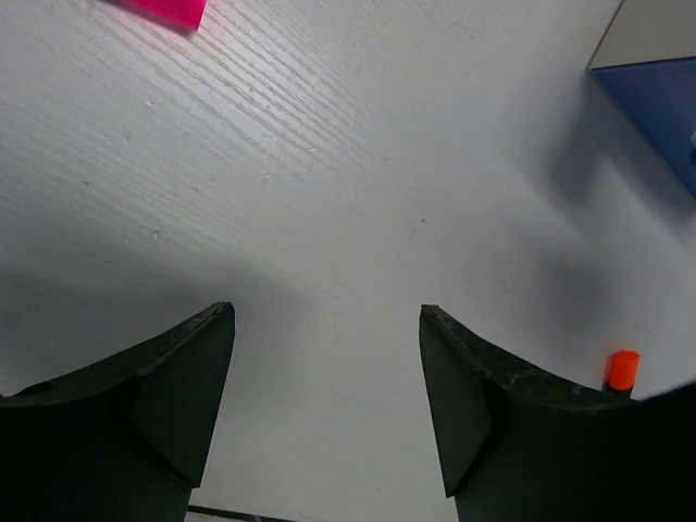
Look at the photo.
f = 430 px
Compare the depth of the spot at (555, 184) and the spot at (358, 322). Which is farther?
the spot at (555, 184)
Report the depth value at the spot at (20, 166). Give it in metres.
approx. 0.165 m
I need to know which of the spot at (362, 145) and the spot at (361, 336) is farther from the camera.
the spot at (361, 336)
Would the spot at (412, 44) be more than 0.5 m from the camera in this shot? Write 1 for yes and 0 for no.
0
How far away does the spot at (620, 290) sit from the point where this was shot, in metres?
approx. 0.380 m
